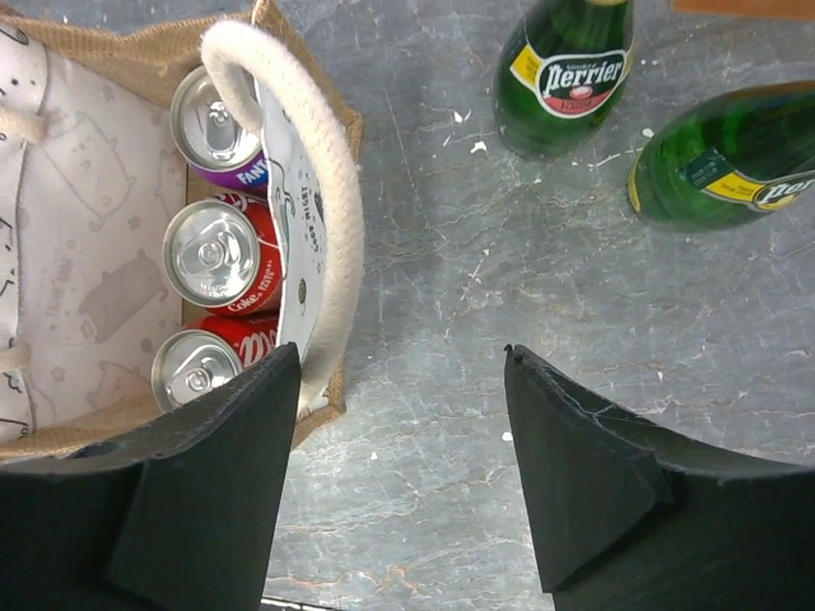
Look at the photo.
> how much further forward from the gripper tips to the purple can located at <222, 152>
Roughly 5.4 inches ahead of the tips.
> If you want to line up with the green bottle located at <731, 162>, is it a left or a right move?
Looks like right.
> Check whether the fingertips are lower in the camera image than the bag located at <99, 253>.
Yep.
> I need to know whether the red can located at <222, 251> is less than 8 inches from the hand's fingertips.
yep
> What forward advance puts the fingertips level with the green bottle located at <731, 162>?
Something like 4.0 inches.
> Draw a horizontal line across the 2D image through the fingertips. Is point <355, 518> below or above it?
In the 2D image, point <355, 518> is below the fingertips.
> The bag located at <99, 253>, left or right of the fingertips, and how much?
Probably 7.1 inches to the left.
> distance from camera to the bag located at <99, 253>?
It's about 11.5 inches away.
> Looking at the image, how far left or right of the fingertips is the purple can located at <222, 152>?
Just about 3.6 inches to the left.
